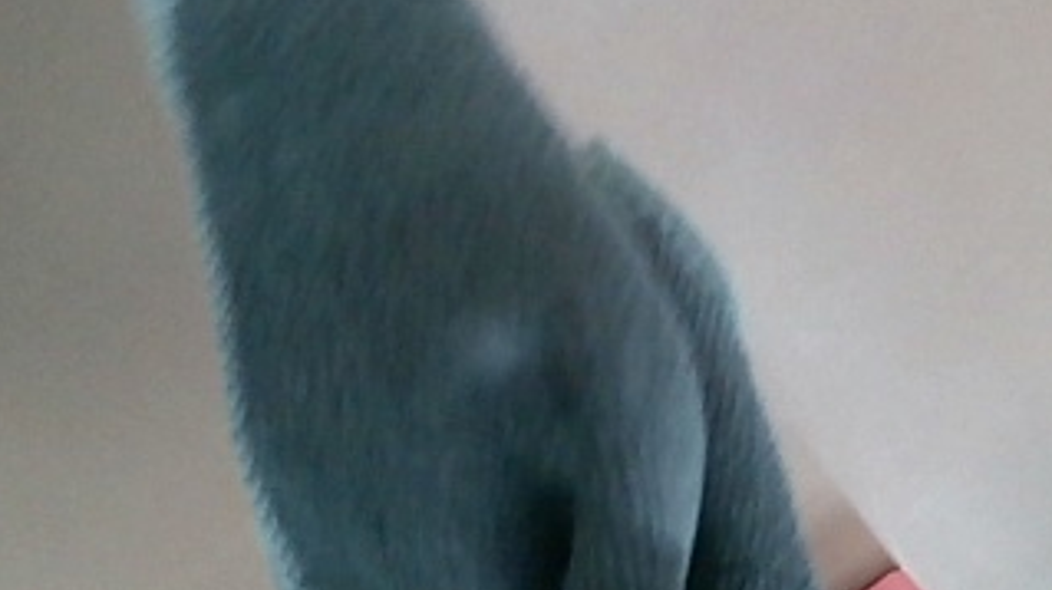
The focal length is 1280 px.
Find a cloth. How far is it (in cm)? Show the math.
Pixel: (450, 347)
Edge pixels: (249, 480), (738, 331)
Size in pixels = sqrt((738 - 249)**2 + (480 - 331)**2) = 511 px
Actual size ~ 7.0 cm
Depth = focal length * actual size / size in pixels = 1280 * 7.0 / 511 = 17.5 cm
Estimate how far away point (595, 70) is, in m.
0.563
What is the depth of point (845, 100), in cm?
64.9
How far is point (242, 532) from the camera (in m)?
0.618
